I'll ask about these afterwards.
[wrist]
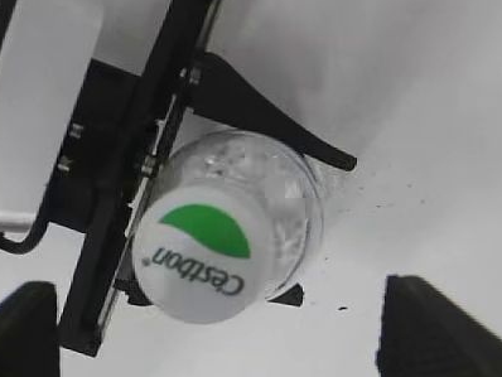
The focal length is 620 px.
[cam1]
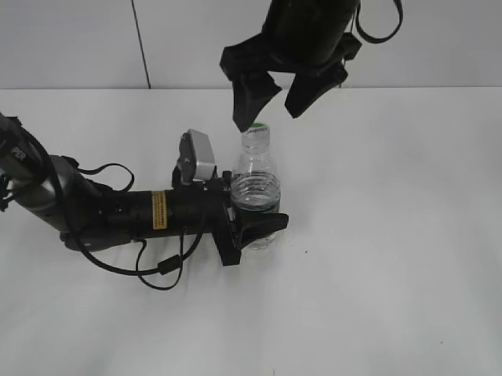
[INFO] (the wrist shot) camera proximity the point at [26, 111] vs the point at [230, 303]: point at [230, 303]
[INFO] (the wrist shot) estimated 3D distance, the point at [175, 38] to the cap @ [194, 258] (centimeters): 12.3
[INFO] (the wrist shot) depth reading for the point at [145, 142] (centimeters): 23.1
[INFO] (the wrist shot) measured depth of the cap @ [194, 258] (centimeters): 13.6
